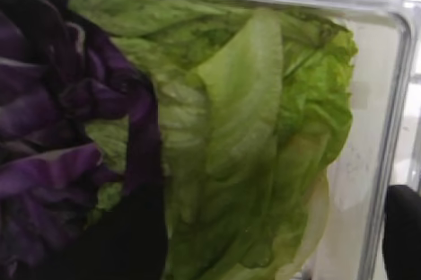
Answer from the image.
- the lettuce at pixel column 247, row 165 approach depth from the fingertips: 2.2 cm.
